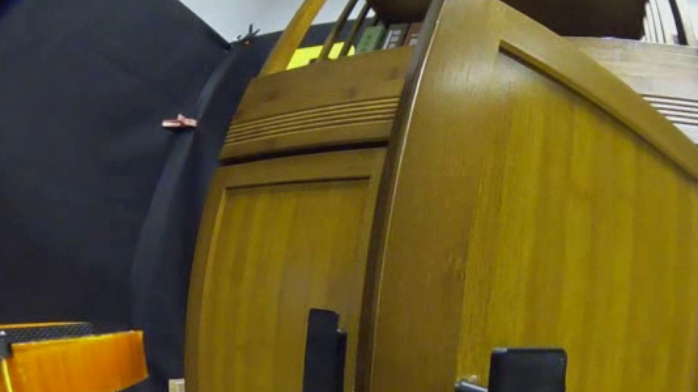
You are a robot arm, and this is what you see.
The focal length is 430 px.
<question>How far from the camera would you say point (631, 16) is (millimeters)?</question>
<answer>670 mm</answer>
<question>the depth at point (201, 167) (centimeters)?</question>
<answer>117.0 cm</answer>
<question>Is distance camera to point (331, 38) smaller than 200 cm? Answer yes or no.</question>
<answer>Yes</answer>
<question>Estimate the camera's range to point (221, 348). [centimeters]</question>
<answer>45.2 cm</answer>
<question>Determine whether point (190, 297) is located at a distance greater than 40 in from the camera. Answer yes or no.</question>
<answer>No</answer>
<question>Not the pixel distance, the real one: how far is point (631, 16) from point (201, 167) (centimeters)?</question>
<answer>113.1 cm</answer>
